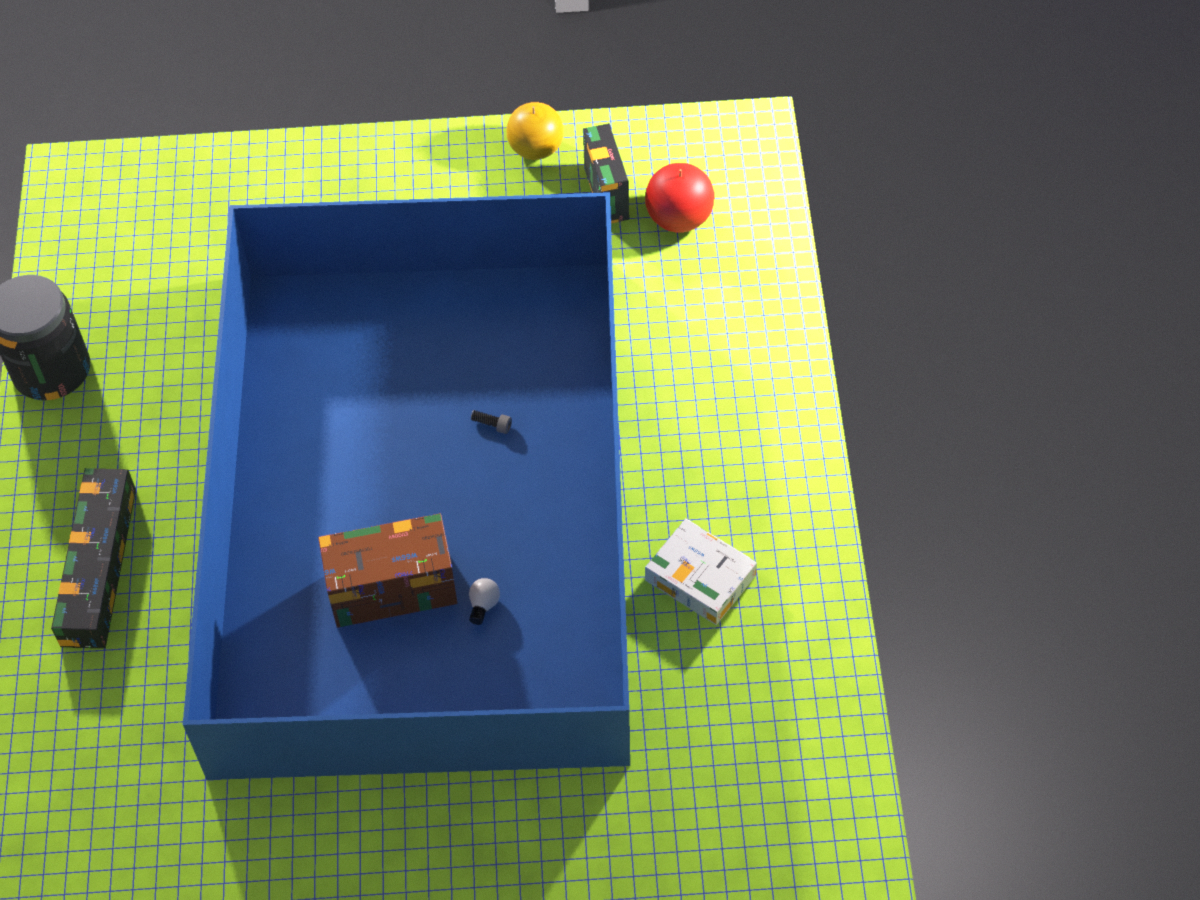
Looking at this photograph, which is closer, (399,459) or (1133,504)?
(399,459)

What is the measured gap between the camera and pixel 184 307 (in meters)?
2.273

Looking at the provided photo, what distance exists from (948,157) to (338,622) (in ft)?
6.115

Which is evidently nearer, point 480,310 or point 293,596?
point 293,596

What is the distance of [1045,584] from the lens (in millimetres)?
3106

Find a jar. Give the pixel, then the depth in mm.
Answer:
[40,338], 2125 mm

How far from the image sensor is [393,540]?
2019 mm

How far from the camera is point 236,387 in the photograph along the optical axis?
85.65 inches

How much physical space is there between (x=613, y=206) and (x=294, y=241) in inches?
13.81

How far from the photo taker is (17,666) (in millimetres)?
2038

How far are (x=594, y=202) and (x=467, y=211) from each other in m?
0.135

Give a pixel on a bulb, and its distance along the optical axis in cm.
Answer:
(482,599), 203.6 cm

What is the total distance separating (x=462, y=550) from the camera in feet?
6.876

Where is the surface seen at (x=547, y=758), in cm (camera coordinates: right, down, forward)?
(-4.9, 28.8, 194.9)

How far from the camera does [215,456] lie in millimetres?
2045

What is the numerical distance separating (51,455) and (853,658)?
2.796 feet

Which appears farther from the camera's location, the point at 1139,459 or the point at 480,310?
the point at 1139,459

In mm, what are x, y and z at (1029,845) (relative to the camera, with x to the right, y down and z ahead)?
(593, 546, 2883)

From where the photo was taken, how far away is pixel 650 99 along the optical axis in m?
3.646
